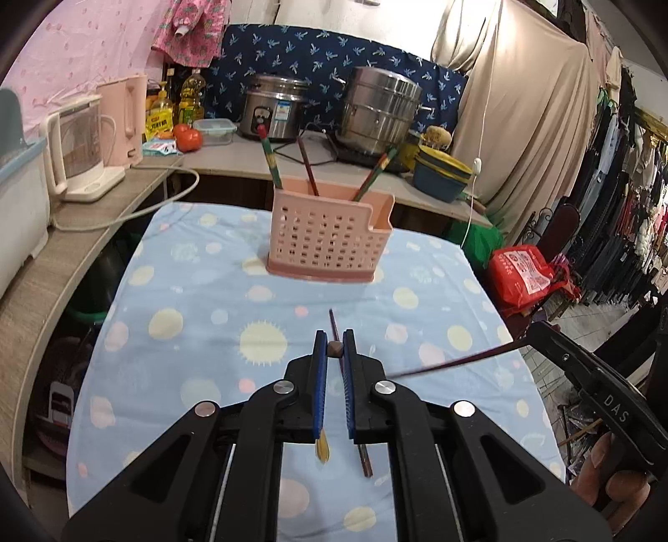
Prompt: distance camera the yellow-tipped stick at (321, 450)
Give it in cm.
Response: about 22.5 centimeters

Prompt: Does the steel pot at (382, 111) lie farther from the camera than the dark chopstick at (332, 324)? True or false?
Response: true

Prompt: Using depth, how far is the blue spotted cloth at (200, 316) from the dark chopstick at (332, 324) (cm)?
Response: about 18.7 centimeters

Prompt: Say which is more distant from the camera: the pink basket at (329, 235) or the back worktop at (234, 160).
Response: the back worktop

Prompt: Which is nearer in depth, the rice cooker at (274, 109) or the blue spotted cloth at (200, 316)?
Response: the blue spotted cloth

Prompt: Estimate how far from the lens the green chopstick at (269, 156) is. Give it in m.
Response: about 0.277 meters

